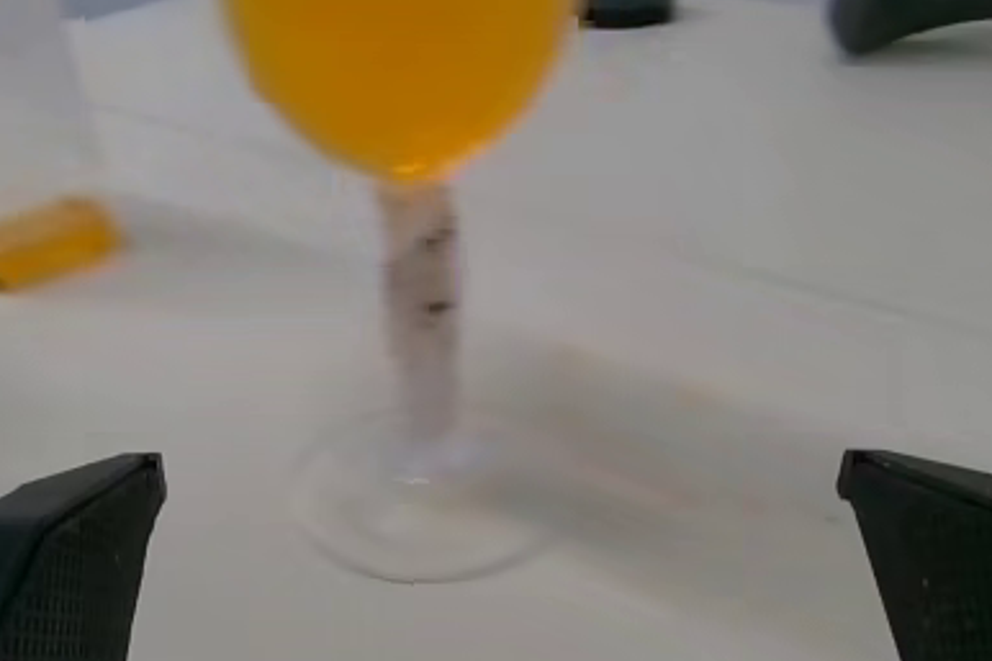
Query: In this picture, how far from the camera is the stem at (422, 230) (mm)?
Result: Depth: 209 millimetres.
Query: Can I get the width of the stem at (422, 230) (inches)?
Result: About 0.6 inches, judging by the image.
